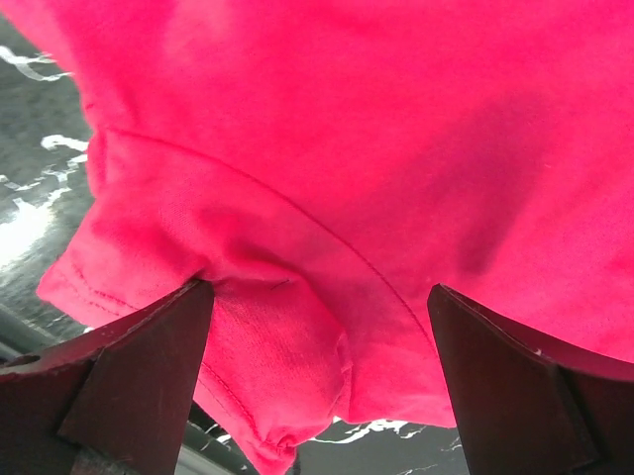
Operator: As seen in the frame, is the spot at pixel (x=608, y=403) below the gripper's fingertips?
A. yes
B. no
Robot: A.
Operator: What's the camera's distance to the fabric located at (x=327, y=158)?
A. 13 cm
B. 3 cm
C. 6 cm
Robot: A.
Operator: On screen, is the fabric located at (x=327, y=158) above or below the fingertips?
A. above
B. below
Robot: A.
